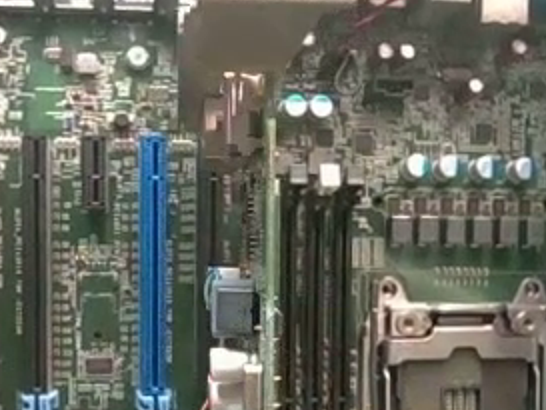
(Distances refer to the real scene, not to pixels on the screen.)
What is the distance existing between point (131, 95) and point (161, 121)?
1.4 centimetres

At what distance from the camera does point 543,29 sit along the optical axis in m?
0.32

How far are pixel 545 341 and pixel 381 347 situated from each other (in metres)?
0.07

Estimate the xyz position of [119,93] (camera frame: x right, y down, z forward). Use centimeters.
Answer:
(-5.5, -4.0, 28.6)

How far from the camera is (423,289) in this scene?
0.30 metres

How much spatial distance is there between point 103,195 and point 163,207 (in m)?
0.02

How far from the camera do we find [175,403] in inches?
10.80

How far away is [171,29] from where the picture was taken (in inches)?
11.47

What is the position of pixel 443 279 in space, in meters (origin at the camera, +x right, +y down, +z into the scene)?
(0.063, 0.028, 0.302)

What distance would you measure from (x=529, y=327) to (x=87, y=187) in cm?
17.2

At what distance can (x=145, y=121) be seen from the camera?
0.29 m

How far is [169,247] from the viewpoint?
281mm

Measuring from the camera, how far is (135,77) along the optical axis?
28.7cm

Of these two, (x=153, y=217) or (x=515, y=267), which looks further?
(x=515, y=267)

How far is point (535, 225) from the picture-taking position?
30.6cm

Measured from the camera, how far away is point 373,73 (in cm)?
30.2

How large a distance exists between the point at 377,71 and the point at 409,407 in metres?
0.12

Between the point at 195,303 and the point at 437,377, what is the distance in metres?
0.10

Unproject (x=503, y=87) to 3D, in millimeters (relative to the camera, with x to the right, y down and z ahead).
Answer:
(85, -43, 314)
